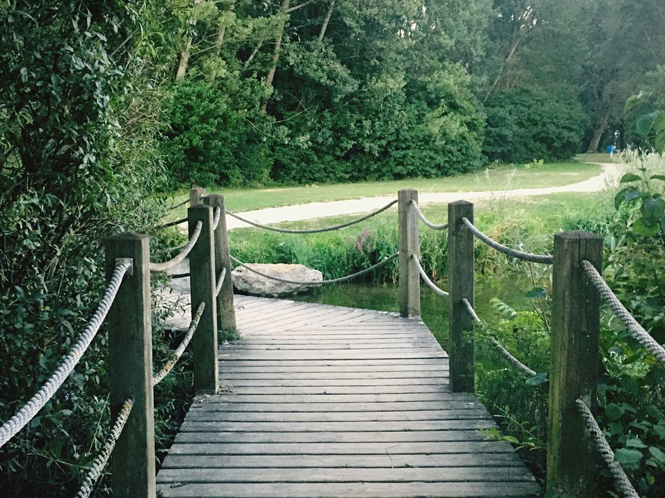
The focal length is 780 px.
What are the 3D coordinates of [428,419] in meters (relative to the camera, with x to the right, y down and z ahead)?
(0.54, 0.96, 4.36)

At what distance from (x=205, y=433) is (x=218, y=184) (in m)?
20.7

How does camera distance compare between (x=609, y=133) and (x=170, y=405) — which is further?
(x=609, y=133)

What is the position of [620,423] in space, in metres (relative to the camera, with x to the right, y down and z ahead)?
(1.11, 0.68, 3.05)

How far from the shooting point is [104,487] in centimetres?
394

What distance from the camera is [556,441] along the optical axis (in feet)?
9.37

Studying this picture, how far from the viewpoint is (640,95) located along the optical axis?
3225mm

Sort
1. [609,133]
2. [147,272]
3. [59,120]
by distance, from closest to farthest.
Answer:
[147,272] → [59,120] → [609,133]

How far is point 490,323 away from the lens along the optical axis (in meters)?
6.88

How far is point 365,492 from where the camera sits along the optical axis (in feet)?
11.3

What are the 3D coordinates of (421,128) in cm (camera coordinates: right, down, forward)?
(333, -452, 2945)

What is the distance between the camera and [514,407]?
4639 millimetres

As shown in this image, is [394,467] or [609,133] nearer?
[394,467]

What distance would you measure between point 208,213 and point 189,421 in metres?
1.26

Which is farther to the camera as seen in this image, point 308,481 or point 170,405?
point 170,405

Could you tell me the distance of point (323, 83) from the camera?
2605 centimetres

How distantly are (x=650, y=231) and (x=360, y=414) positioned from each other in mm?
2046

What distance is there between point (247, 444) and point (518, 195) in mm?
15520

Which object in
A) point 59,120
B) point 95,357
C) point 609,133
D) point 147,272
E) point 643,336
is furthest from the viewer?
point 609,133

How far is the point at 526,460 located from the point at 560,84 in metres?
39.0

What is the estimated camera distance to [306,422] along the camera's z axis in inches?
172

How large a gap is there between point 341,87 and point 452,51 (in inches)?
447

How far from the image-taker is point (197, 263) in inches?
192
